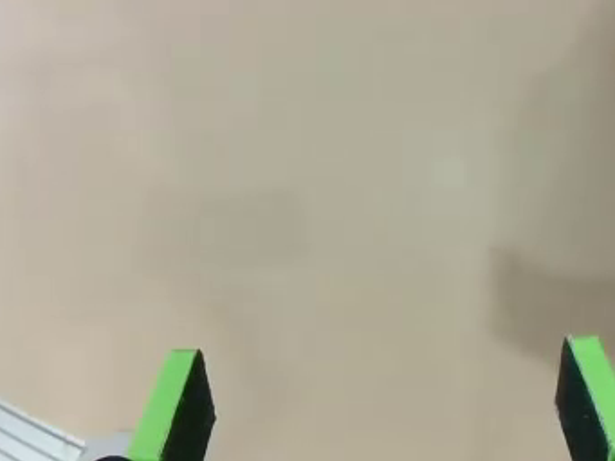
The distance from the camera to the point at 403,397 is thirteen inches.
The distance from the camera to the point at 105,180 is fifteen inches.
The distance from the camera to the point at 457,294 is twelve inches.
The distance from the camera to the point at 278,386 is fourteen inches.
